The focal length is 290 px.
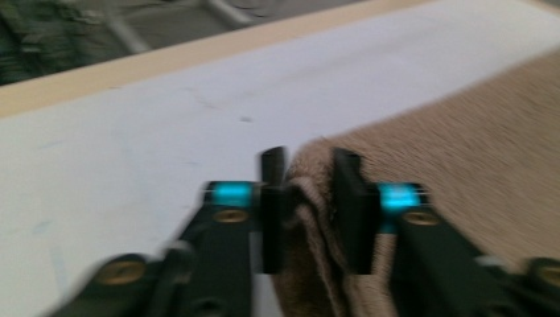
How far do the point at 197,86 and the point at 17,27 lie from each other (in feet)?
4.19

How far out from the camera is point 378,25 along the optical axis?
37.4 centimetres

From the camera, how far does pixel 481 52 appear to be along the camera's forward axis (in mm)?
347

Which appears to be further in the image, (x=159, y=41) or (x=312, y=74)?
(x=159, y=41)

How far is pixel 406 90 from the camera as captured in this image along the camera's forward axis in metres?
0.28

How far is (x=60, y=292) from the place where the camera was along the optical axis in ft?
0.47

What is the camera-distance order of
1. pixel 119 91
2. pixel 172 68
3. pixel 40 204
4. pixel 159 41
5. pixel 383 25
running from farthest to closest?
1. pixel 159 41
2. pixel 383 25
3. pixel 172 68
4. pixel 119 91
5. pixel 40 204

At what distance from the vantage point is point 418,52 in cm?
33.4

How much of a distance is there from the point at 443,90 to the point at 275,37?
18.8 centimetres

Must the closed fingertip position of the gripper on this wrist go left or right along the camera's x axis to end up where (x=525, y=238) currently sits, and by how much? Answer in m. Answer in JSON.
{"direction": "right", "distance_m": 0.139}

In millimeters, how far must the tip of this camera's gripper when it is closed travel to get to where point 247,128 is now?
125

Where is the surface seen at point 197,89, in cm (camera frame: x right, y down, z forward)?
(-7.4, -6.3, 25.8)

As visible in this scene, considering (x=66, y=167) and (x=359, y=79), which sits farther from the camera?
(x=359, y=79)

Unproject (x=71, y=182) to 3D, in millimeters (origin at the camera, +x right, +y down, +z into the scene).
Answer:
(-136, 16, 186)

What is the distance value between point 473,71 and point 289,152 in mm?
248

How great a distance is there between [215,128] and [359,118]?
122mm

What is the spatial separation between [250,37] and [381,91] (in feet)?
0.52

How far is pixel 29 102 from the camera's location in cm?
23.7

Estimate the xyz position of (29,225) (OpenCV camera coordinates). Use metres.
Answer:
(-0.146, 0.039, 0.166)

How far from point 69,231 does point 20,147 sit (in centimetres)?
8.9

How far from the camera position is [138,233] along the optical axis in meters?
0.17

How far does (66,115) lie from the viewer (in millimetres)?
226

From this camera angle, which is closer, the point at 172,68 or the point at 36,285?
the point at 36,285

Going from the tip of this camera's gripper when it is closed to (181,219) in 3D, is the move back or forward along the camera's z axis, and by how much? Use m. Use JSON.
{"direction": "forward", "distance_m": 0.060}

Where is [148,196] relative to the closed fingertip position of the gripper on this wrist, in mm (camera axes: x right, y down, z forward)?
(-94, 17, 70)

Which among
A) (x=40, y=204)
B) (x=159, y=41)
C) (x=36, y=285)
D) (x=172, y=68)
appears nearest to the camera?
(x=36, y=285)

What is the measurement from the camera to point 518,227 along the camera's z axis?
0.18 meters
